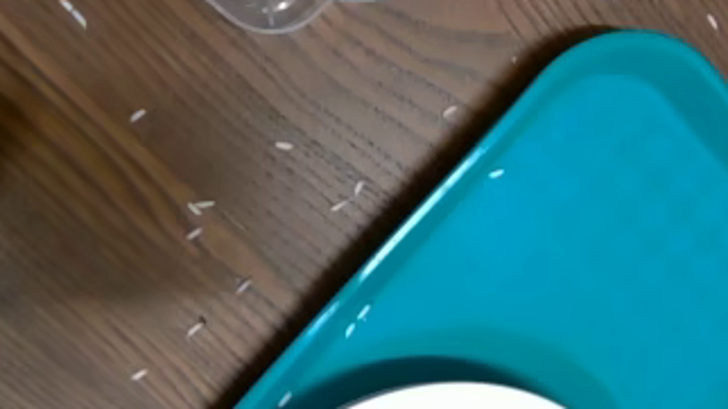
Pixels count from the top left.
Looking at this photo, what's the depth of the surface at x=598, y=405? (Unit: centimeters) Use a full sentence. Along the camera's viewing axis, the surface at x=598, y=405 is 30.8cm out.
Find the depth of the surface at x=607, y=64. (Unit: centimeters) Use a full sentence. Measured from the camera, the surface at x=607, y=64 is 28.0cm away.
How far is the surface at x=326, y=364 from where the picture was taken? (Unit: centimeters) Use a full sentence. Measured from the camera, the surface at x=326, y=364 is 27.5cm away.
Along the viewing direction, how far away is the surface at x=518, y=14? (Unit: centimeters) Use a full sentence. The surface at x=518, y=14 lies at roughly 27.6cm from the camera.
